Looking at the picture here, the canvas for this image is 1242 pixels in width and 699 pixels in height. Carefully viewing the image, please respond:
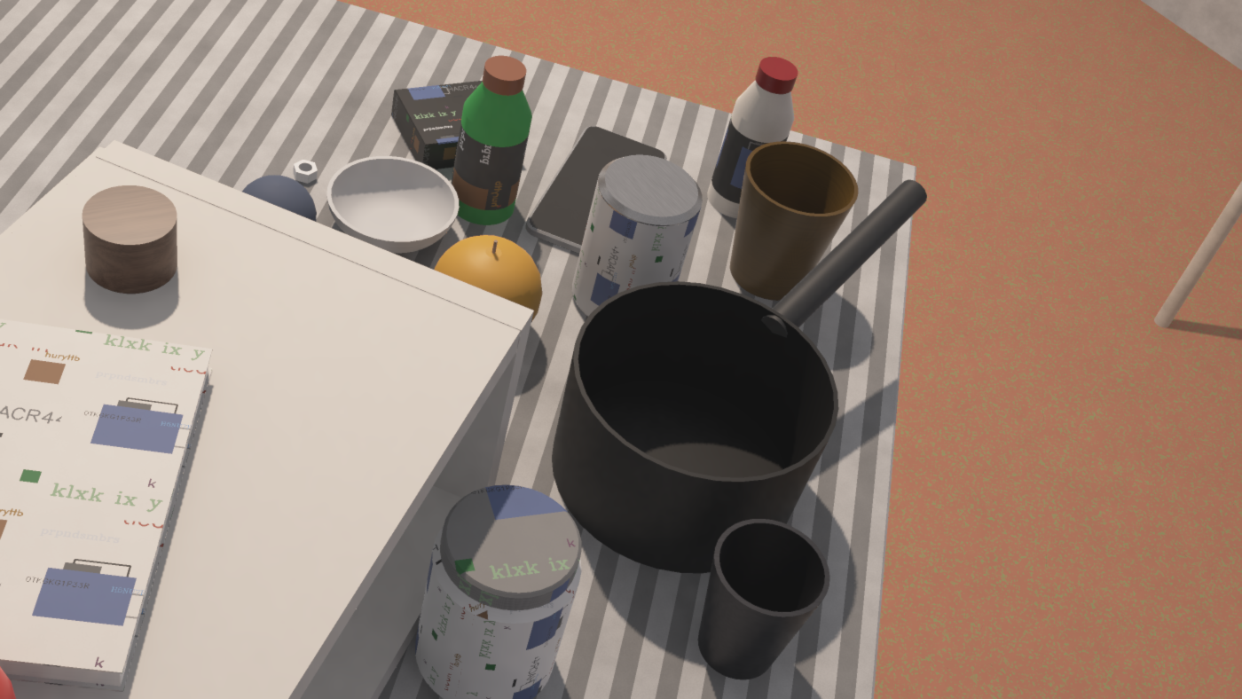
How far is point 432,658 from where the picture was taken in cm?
82.0

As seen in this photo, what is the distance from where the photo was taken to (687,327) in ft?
3.32

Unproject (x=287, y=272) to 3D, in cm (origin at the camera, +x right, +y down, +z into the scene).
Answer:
(-18.1, -4.2, 80.6)

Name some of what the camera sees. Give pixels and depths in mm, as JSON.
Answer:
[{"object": "bottle", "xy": [753, 129], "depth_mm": 1137}, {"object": "cup", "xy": [780, 231], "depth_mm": 1077}]

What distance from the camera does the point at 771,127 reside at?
1134 millimetres

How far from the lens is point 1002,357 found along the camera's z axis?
253.2 cm

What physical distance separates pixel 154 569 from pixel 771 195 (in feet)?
2.04

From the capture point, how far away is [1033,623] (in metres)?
2.14

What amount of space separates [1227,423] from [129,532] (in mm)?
2255

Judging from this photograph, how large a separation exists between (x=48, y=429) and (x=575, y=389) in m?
0.33

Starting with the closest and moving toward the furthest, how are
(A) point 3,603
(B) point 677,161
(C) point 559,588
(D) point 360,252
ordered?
(A) point 3,603, (C) point 559,588, (D) point 360,252, (B) point 677,161

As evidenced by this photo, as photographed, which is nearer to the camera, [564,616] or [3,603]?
[3,603]

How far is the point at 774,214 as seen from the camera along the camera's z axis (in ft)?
3.50

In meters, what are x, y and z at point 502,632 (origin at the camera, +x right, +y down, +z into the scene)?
(-0.062, 0.148, 0.776)

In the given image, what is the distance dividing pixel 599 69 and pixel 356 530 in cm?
228.3

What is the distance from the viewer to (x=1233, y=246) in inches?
114.36

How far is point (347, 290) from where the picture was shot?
2.642 ft

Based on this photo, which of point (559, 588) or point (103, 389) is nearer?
point (103, 389)
